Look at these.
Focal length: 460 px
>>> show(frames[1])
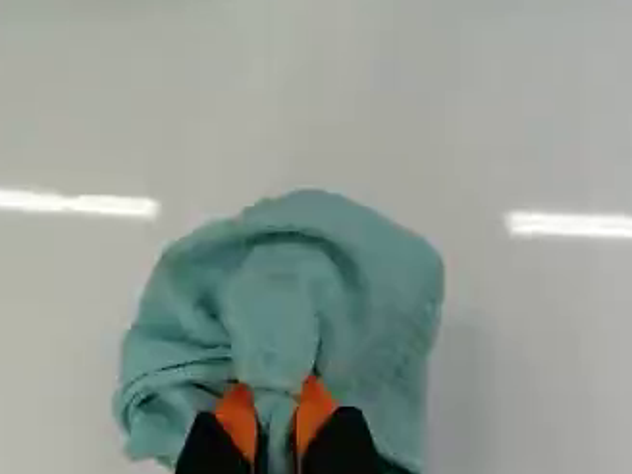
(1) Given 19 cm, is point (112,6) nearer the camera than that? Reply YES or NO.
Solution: NO
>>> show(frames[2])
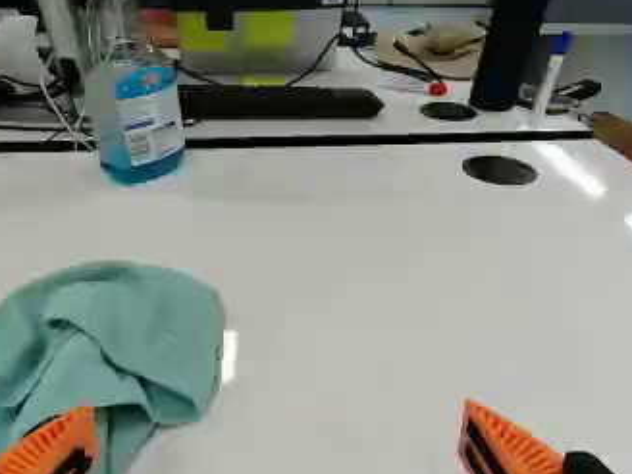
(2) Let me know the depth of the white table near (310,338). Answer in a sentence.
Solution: In camera coordinates, the white table near (310,338) has a depth of 33.5 cm.
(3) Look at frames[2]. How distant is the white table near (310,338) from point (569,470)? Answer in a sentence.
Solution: A string stretched from point (569,470) to the white table near (310,338) would measure 22.5 cm.
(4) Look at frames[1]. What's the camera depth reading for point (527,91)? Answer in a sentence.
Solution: The distance from the camera to point (527,91) is 35.7 cm.
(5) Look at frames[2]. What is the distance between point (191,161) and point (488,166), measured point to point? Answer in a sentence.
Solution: The Euclidean distance from point (191,161) to point (488,166) measures 38.6 cm.
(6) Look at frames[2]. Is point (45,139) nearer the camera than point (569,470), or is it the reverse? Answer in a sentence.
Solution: Of point (45,139) and point (569,470), the lower depth value goes to point (569,470).
